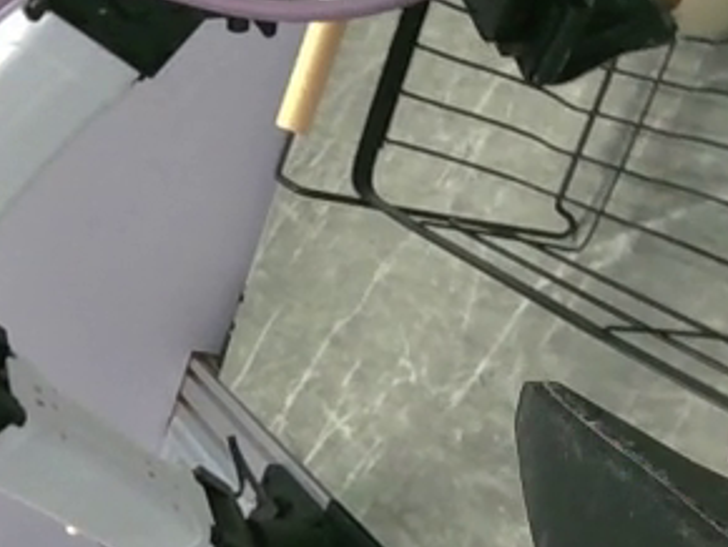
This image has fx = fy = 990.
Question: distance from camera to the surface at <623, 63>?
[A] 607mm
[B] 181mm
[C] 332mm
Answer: A

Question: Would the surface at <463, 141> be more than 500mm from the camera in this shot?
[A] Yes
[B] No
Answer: A

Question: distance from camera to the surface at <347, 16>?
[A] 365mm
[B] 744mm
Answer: A

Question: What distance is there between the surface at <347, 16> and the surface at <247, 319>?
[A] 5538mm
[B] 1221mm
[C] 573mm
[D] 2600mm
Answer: C

